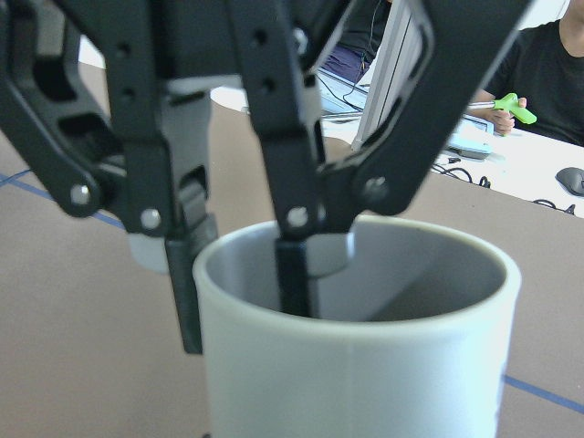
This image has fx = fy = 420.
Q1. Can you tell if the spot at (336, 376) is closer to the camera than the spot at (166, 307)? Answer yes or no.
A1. Yes

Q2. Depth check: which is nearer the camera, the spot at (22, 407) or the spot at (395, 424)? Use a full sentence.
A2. Looking at the spot at (22, 407) and the spot at (395, 424), what sits nearer the lens is the spot at (395, 424).

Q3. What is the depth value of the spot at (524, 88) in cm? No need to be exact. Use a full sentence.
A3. The spot at (524, 88) is at a depth of 140cm.

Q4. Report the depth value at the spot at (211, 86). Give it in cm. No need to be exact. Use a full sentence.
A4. The estimated depth of the spot at (211, 86) from the camera is 10cm.

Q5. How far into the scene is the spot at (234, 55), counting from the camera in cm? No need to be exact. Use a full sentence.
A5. The photo places the spot at (234, 55) at a depth of 9cm.

